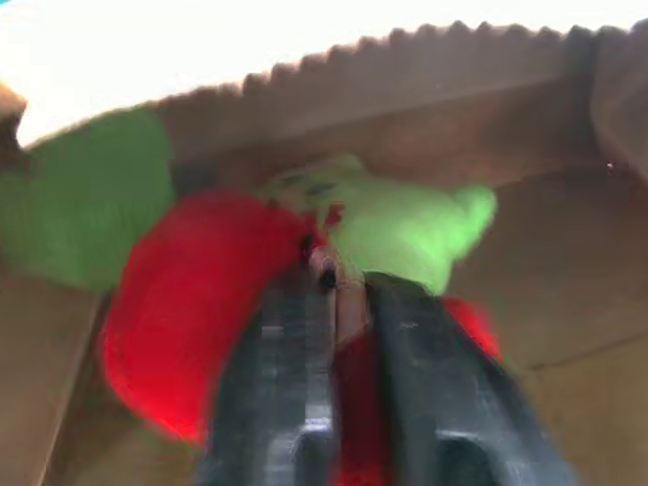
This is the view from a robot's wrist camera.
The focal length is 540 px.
Checking: how far is the small red chili-shaped plush toy at x=191, y=305 from my camera right now? Use centimetres. Just the number.

10.1

What distance is pixel x=342, y=157 from the camera at? Use centimetres. Just the number.

20.5

Has pixel x=382, y=336 got more than 15 cm of space between it and the camera? (yes/no)

No

Okay, pixel x=423, y=365 versus pixel x=644, y=319: which one's closer to the camera?

pixel x=423, y=365

Let me know whether pixel x=184, y=274 is farther from the camera than 8 cm. (yes/no)

Yes

